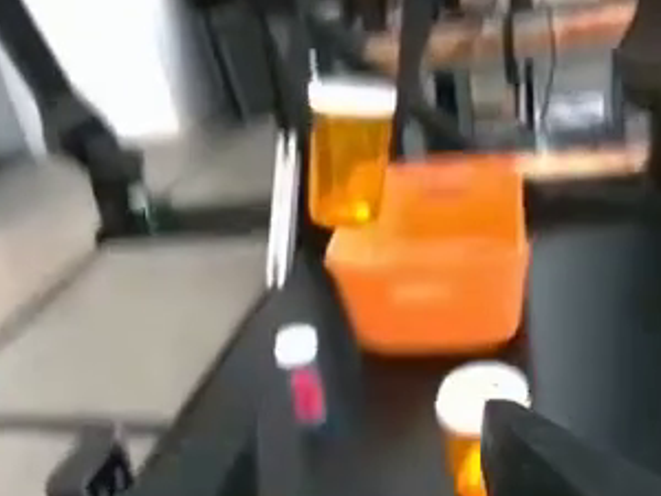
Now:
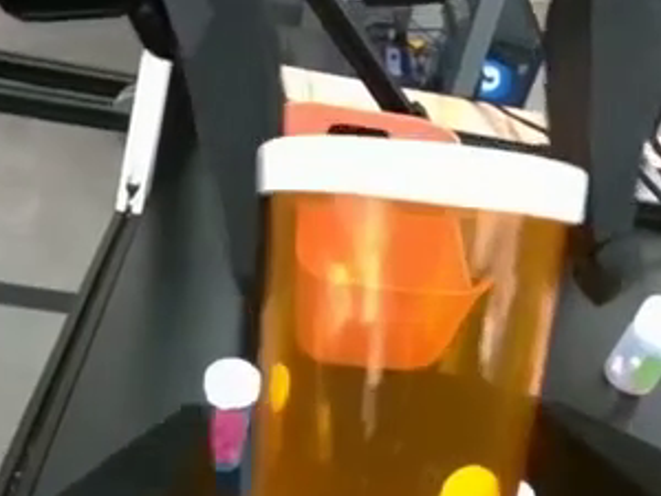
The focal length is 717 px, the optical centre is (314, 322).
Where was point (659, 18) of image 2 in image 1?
moved
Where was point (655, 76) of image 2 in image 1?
moved
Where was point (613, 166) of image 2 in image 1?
moved
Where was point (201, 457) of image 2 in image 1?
on the gripper
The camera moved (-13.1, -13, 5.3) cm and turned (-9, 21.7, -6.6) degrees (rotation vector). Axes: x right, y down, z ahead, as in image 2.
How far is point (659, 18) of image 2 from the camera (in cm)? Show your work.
Same point in image 1: it moved, so can't triangulate
Depth ≈ 9.8 cm
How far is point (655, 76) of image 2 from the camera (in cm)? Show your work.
Same point in image 1: it moved, so can't triangulate
Depth ≈ 10.0 cm
